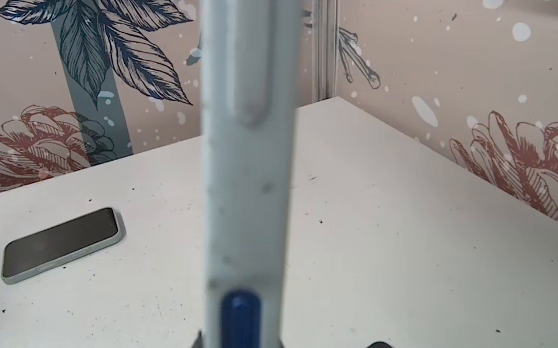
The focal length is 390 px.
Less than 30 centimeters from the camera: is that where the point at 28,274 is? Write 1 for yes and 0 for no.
0
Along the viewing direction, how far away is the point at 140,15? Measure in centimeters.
Close to 67.4 centimeters.
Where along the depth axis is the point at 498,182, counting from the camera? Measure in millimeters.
I'd say 614 millimeters.
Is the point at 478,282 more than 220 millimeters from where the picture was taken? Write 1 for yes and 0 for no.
1
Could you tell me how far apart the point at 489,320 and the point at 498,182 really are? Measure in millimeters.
Around 252 millimeters, point to point.
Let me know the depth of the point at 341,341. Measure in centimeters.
Around 40.8 centimeters.
